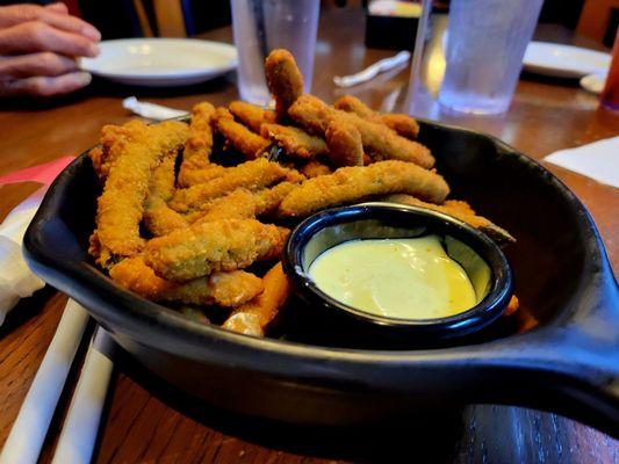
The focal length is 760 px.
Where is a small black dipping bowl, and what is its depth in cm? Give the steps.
Position in the image: (400, 226)
Edge pixels: (286, 247), (511, 287)
Size in pixels = √((511 - 286)² + (287 - 247)²) = 229 px
True size ≈ 7.6 cm
Depth = focal length · true size / size in pixels = 760 · 7.6 / 229 = 25.2 cm
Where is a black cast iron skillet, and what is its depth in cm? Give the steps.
Position in the image: (373, 372)
Edge pixels: (29, 261), (614, 312)
Size in pixels = √((614 - 29)² + (312 - 261)²) = 587 px
True size ≈ 16.2 cm
Depth = focal length · true size / size in pixels = 760 · 16.2 / 587 = 21.0 cm
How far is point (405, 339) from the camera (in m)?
0.220
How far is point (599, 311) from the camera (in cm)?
21.5
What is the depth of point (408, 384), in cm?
19.8
